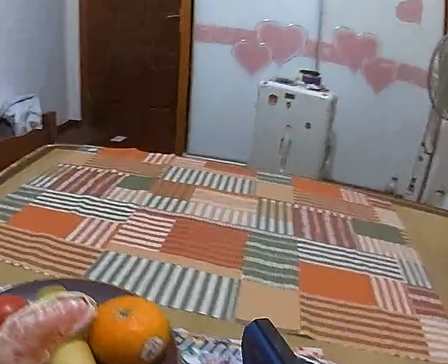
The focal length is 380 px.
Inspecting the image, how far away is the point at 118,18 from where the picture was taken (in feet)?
8.23

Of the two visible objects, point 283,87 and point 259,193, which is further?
point 283,87

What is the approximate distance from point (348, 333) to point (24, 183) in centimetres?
94.0

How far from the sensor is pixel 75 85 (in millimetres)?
2713

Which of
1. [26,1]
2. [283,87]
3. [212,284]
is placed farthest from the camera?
[26,1]

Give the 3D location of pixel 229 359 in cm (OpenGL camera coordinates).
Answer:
(1.2, -15.2, -30.4)

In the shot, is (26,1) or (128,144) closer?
(26,1)

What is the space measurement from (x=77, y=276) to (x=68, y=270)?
2.4 cm

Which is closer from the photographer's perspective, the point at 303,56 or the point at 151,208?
the point at 151,208

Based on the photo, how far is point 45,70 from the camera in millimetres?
2344

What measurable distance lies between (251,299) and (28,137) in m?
0.97

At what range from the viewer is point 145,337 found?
246 mm

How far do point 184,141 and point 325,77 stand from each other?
90.2cm

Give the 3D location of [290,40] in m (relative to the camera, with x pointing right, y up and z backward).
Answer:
(0.398, 0.758, -1.944)

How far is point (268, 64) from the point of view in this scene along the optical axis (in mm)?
2002

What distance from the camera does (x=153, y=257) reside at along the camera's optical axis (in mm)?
756

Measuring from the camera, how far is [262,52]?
1.98m

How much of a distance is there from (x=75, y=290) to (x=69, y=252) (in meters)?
0.44

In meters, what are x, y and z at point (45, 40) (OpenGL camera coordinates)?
(-1.154, 1.014, -2.267)

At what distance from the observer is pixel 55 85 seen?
2513 millimetres

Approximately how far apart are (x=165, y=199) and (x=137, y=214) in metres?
0.12

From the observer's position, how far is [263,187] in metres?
1.20

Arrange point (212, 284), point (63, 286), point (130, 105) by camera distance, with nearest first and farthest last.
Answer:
point (63, 286) → point (212, 284) → point (130, 105)
